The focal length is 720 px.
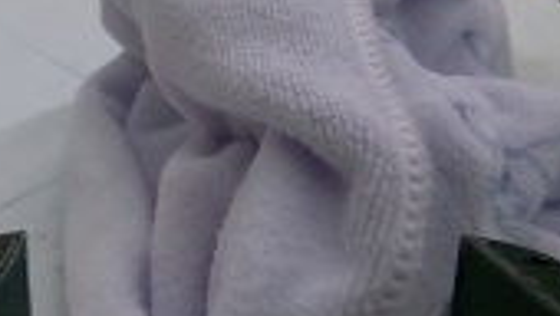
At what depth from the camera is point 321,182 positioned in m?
0.13

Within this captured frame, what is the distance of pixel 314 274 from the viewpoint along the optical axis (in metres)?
0.12

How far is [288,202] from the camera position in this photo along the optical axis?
0.403 ft

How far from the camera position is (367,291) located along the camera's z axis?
0.12m

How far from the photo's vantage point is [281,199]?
0.403ft

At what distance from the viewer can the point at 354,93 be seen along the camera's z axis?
129mm

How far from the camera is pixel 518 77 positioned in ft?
1.25

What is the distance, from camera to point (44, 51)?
30.1 cm

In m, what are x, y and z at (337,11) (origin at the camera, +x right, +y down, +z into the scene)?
(0.010, -0.027, 0.143)

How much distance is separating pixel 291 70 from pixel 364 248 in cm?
3.5

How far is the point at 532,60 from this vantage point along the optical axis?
404 mm

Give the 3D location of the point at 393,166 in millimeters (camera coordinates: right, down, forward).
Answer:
(18, 2, 120)

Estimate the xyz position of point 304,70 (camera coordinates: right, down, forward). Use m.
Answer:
(0.004, -0.015, 0.132)
